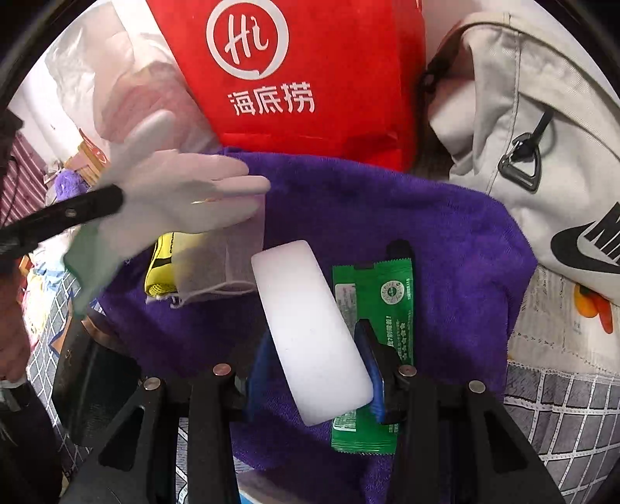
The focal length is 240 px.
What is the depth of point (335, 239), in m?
0.184
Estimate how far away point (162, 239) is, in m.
0.198
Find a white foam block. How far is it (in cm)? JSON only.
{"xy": [328, 378], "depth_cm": 7.8}
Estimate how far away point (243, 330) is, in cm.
16.0
